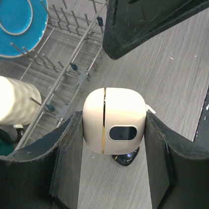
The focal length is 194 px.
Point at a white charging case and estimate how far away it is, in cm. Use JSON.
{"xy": [113, 120], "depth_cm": 12.5}
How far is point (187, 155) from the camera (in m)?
0.06
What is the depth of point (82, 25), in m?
0.51
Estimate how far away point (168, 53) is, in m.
0.46
